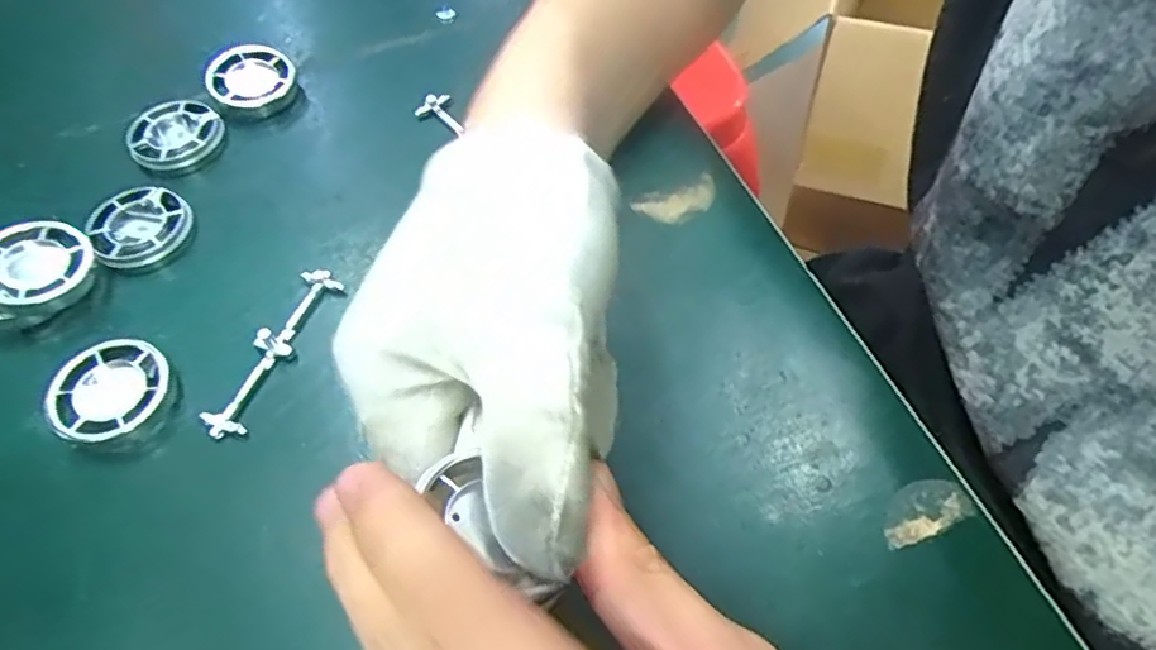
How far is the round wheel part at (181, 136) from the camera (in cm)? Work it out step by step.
Edges: (124, 136), (225, 136)
Physical span ≈ 4.5 cm
Apparent span = 225 - 124 = 101 px
Focal length ≈ 740 px
Distance = focal length × physical span / apparent span = 740 × 4.5 / 101 = 33.0 cm
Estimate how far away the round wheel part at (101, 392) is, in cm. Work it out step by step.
Edges: (45, 392), (175, 391)
Physical span ≈ 4.5 cm
Apparent span = √((175 - 45)² + (392 - 391)²) = 130 px
Distance = focal length × physical span / apparent span = 740 × 4.5 / 130 = 25.6 cm
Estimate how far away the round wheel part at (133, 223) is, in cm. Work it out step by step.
Edges: (84, 228), (194, 228)
Physical span ≈ 4.4 cm
Apparent span = 194 - 84 = 110 px
Distance = focal length × physical span / apparent span = 740 × 4.4 / 110 = 29.6 cm
